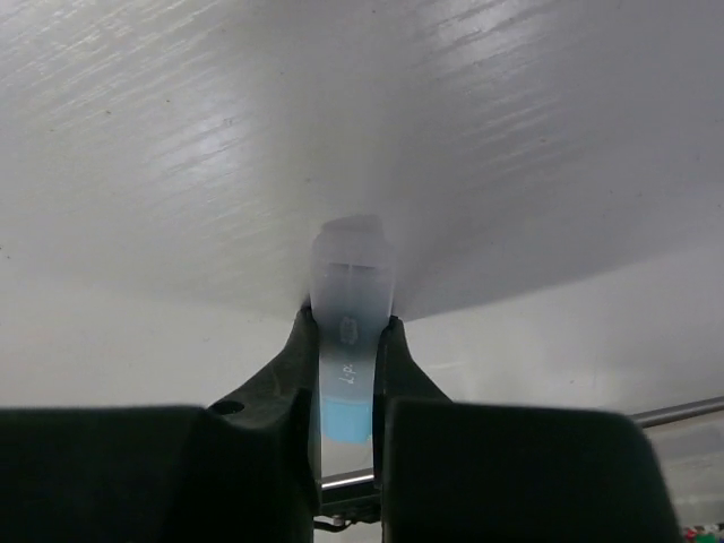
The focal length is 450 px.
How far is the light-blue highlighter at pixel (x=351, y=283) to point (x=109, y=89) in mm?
72

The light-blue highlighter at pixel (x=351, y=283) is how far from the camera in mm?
125

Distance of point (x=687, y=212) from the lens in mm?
122

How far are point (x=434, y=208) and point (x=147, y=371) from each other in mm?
126

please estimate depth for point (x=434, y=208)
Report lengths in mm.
113

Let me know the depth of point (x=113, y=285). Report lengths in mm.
126

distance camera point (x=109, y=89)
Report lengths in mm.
82

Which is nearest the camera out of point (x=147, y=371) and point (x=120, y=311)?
point (x=120, y=311)

